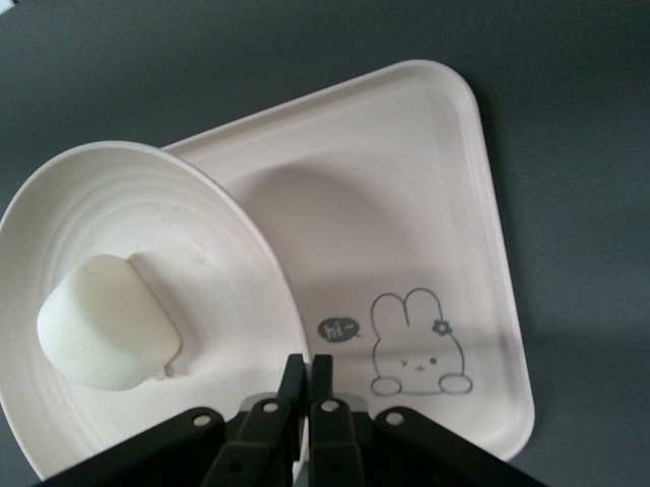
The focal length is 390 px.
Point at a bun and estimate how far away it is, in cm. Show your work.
Position in the image: (101, 325)
Edge pixels: (64, 277), (141, 383)
Size in pixels = √((141 - 64)² + (383 - 277)²) = 131 px
True size ≈ 5.5 cm
Depth = focal length · true size / size in pixels = 390 · 5.5 / 131 = 16.4 cm
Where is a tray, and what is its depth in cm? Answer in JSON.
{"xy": [407, 184], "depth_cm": 21.3}
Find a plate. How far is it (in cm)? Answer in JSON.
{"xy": [203, 233], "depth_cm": 18.0}
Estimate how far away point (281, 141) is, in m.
0.239
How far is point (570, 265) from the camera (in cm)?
19.0
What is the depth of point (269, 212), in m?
0.245
